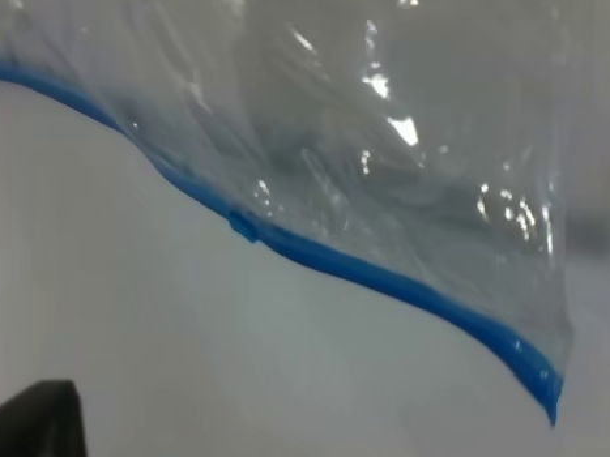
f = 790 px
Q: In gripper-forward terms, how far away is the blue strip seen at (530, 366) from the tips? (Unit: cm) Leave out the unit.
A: 6.7
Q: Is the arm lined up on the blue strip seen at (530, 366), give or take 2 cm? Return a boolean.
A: False
